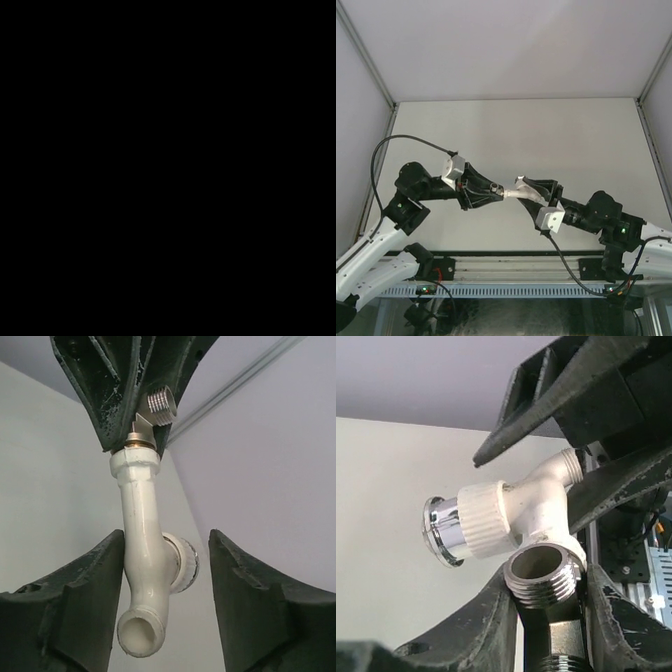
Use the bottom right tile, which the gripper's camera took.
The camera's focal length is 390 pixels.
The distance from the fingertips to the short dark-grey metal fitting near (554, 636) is 36 mm.
